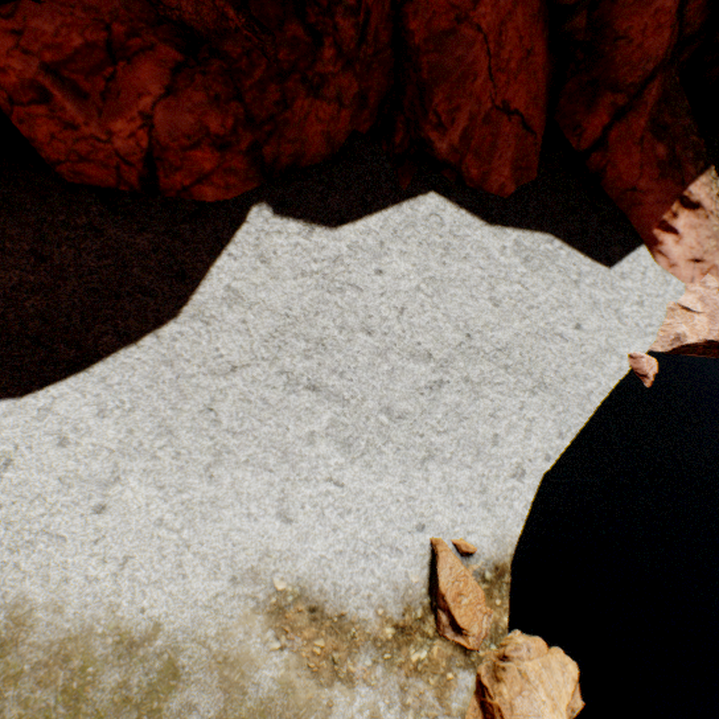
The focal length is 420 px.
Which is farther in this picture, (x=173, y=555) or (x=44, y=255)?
(x=44, y=255)

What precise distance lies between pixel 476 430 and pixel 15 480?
7.46 meters

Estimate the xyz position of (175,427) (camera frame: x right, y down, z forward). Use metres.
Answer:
(-2.95, 1.09, 6.95)

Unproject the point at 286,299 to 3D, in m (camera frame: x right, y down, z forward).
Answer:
(-1.34, -1.12, 7.87)

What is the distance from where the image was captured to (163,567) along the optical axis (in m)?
6.11

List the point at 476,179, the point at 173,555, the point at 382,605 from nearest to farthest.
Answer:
the point at 173,555 → the point at 382,605 → the point at 476,179

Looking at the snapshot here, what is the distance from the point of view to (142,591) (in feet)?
19.5

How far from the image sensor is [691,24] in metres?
13.9

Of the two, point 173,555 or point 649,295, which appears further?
point 649,295

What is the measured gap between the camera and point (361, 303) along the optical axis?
26.8 ft

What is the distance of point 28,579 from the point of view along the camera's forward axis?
5808mm

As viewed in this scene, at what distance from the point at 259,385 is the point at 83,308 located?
322 centimetres

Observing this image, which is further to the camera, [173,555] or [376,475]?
[376,475]

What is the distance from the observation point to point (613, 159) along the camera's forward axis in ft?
36.1

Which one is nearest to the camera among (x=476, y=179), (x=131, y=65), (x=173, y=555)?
(x=173, y=555)

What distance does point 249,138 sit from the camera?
7.70 metres

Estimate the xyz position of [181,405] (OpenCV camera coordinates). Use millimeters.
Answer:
(-2907, 745, 7100)

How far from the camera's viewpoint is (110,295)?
7.48 meters

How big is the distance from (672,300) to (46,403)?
557 inches

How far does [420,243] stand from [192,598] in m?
7.34

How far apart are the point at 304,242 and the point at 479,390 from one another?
4515 mm

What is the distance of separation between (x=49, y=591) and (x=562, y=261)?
37.1 ft

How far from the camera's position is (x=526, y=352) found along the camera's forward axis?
358 inches
